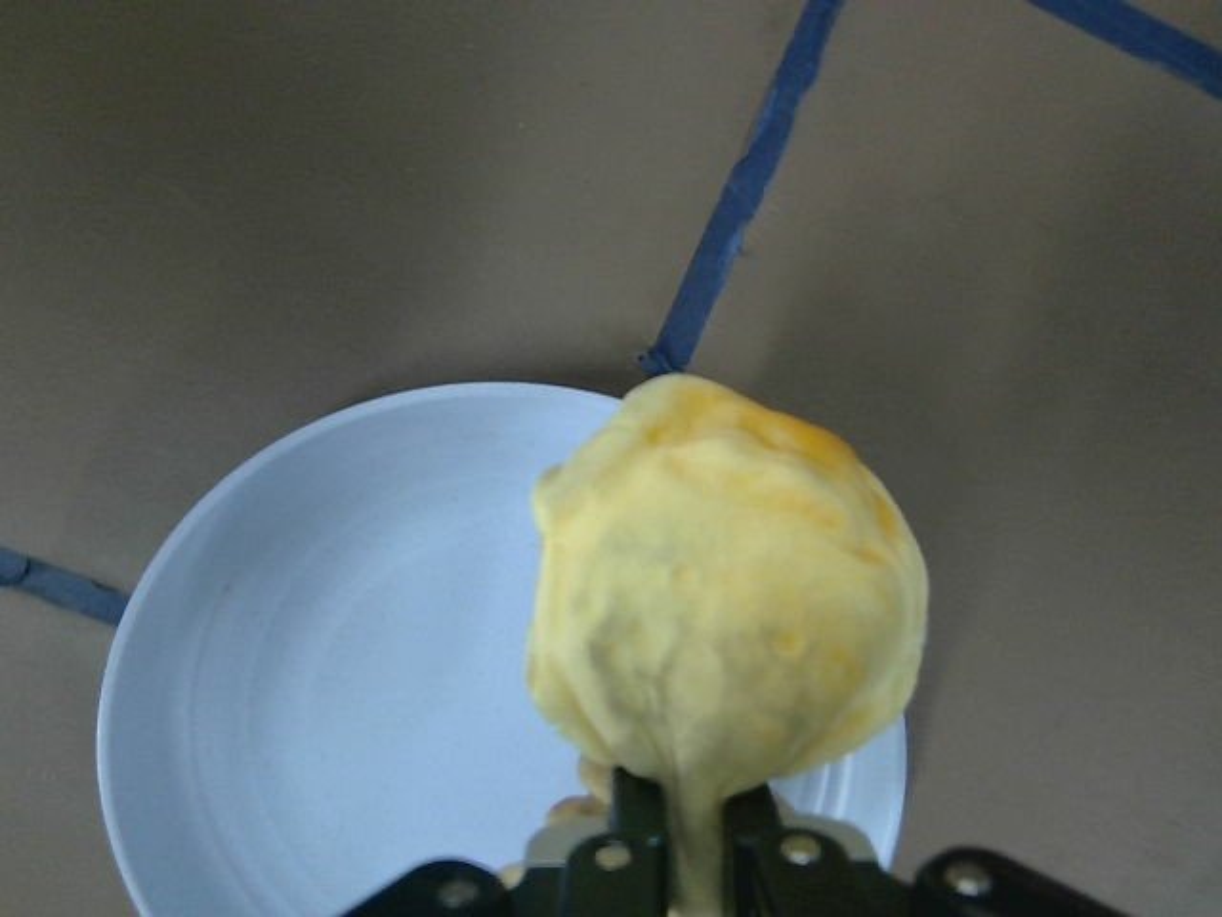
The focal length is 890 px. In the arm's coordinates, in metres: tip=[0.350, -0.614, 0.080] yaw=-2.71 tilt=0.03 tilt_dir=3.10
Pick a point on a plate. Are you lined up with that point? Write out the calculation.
Plate: pixel (319, 725)
Going straight down, the gripper lands at: (680, 778)
Gap right in the image ≈ -0.092 m
Gap up in the image ≈ -0.026 m, after correcting for the viewing angle (in raw pixels, the point is above the landing spot)
Image right, in the arm's axes = (cos(yaw), sin(yaw)) = (cos(-2.71), sin(-2.71)) = (-0.908, -0.418)
Image up, in the arm's axes = (-sin(yaw), cos(yaw)) = (0.418, -0.908)
Move = gap right × image right + gap up × image up = -0.092 × (-0.908, -0.418) + (-0.026) × (0.418, -0.908) = (0.073, 0.062) m
New position = tip + move = (0.350, -0.614) + (0.073, 0.062) = (0.423, -0.552) m
Distance to move = √(0.073² + 0.062²) = 0.096 m
Lined up (within 0.02 m)? 0.096 ≥ 0.02, so no
